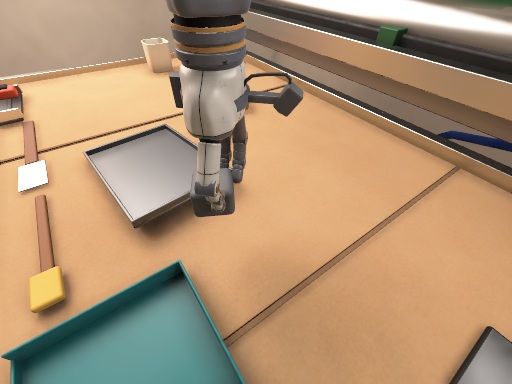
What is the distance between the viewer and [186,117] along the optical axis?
0.696ft

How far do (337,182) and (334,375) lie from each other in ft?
1.220

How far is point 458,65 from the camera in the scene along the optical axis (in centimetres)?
58.8

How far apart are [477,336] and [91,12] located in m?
2.854

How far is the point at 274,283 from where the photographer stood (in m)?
0.385

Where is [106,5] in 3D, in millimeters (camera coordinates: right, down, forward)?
(-1236, -1542, 1990)

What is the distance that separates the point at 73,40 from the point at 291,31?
206.7cm

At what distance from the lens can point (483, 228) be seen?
18.59 inches

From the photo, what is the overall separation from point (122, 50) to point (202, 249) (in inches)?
100.66

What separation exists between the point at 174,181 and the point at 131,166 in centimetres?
13.0

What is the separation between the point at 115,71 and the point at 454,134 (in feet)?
4.811

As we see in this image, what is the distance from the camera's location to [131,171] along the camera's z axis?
0.542 meters

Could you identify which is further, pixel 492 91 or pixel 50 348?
pixel 492 91

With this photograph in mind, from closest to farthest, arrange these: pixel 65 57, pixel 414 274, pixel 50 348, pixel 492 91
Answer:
pixel 50 348 → pixel 414 274 → pixel 492 91 → pixel 65 57

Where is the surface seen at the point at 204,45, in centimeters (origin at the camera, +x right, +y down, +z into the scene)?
(-3.9, -11.0, 18.0)

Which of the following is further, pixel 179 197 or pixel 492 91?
pixel 492 91

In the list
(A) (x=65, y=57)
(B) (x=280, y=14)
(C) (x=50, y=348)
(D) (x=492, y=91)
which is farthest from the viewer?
(A) (x=65, y=57)

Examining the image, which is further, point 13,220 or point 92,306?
point 13,220

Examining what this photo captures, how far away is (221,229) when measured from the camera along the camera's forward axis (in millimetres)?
458

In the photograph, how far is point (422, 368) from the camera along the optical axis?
30.9 cm

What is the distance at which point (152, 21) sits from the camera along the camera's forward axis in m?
2.230

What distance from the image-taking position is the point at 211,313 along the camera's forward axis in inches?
13.81

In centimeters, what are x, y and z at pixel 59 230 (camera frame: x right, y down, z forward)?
(-36.6, 7.2, 44.9)
